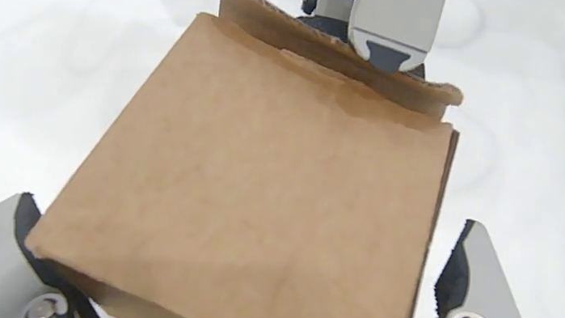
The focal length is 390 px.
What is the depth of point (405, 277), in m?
0.090
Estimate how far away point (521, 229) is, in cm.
19.6
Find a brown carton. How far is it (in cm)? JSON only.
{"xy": [251, 215], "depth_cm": 9.1}
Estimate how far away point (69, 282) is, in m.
0.088
